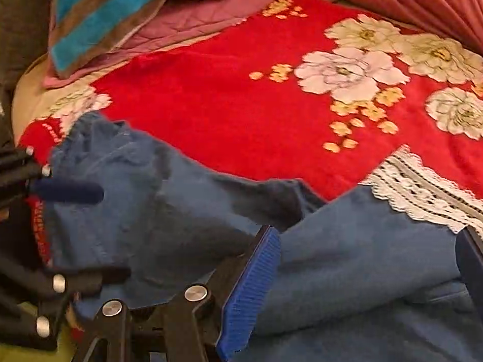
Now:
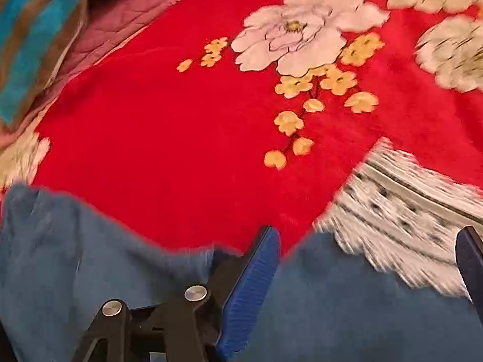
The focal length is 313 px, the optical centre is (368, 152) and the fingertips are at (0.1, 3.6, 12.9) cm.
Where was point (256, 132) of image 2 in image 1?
[316, 130]
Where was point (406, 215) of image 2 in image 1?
[414, 188]
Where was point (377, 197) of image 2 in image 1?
[397, 175]
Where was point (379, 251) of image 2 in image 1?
[397, 202]
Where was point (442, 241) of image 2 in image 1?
[435, 204]
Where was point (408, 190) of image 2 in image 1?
[416, 175]
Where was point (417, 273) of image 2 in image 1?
[419, 216]
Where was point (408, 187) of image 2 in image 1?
[417, 174]
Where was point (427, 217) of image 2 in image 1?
[427, 191]
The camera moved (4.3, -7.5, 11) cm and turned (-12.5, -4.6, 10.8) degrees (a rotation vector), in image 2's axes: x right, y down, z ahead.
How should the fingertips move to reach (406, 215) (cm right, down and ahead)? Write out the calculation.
Same point in image 1: (414, 188)
Lens distortion: small
Corrected for the turn = (414, 188) rotated by (12.5, 4.6, -10.8) degrees = (440, 108)
Shift in y = 108 - 215 = -107 px
Pixels from centre = 108 - 152 = -44 px
Depth = (focal length * move down - pixels from centre * move ahead) / shift = (313 * (-7.5) - (-44) * 11) / (-107) = (-2347.5 - (-484)) / (-107) = -1863.5 / (-107) = 17.4 cm
Right of the camera = (x - centre x) * depth / focal length = (406 - 368) * 17.4 / 313 = 2.1 cm
Down from the camera = (y - centre y) * depth / focal length = (215 - 152) * 17.4 / 313 = 3.5 cm
From the fingertips = (right, down, depth) - fingertips = (2.1, 3.5, 17.4) - (0.1, 3.6, 12.9) = (2.0, -0.1, 4.5) cm
Between the fingers? no
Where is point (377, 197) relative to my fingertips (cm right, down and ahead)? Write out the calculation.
Same point in image 1: (397, 175)
Lens distortion: small
Corrected for the turn = (397, 175) rotated by (12.5, 4.6, -10.8) degrees = (420, 98)
Shift in y = 98 - 197 = -99 px
Pixels from centre = 98 - 152 = -54 px
Depth = (focal length * move down - pixels from centre * move ahead) / shift = (313 * (-7.5) - (-54) * 11) / (-99) = (-2347.5 - (-594)) / (-99) = -1753.5 / (-99) = 17.7 cm
Right of the camera = (x - centre x) * depth / focal length = (377 - 368) * 17.7 / 313 = 0.5 cm
Down from the camera = (y - centre y) * depth / focal length = (197 - 152) * 17.7 / 313 = 2.5 cm
From the fingertips = (right, down, depth) - fingertips = (0.5, 2.5, 17.7) - (0.1, 3.6, 12.9) = (0.4, -1.1, 4.8) cm
Between the fingers? no
